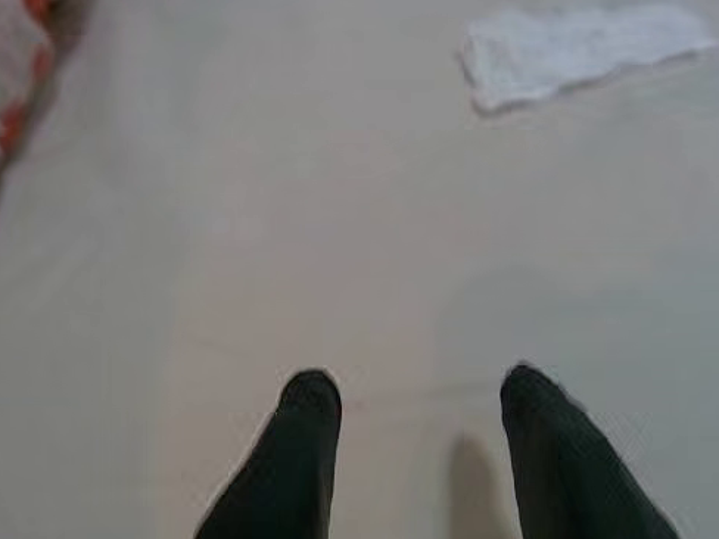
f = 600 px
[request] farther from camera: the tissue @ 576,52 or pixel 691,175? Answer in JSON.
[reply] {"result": "tissue @ 576,52"}
